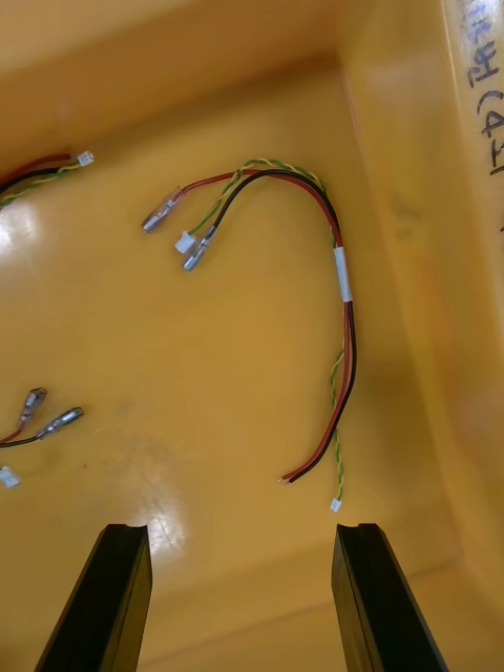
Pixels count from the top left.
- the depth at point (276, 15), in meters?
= 0.124
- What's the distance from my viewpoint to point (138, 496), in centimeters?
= 20.9
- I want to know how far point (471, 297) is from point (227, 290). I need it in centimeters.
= 9.6
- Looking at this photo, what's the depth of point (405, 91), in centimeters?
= 13.6
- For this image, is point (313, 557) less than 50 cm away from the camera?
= yep
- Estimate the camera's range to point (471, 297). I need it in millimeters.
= 144
